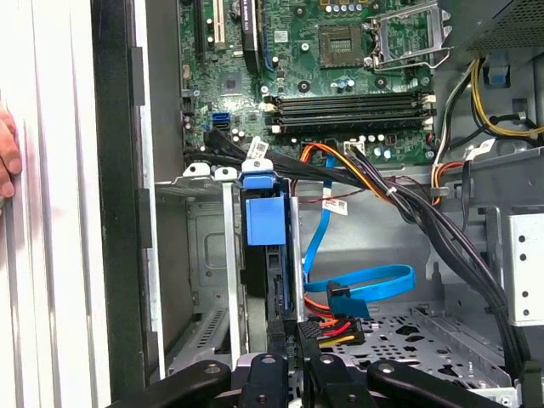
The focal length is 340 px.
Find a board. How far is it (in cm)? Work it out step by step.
Position in the image: (218, 84)
Edge pixels: (183, 82), (432, 82)
Size in the image = 432 - 183 = 249 px
Actual size ≈ 24.5 cm
Depth = focal length × actual size / size in the image = 340 × 24.5 / 249 = 33.5 cm
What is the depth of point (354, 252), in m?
0.35
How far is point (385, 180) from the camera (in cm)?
27.4
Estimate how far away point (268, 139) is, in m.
0.33
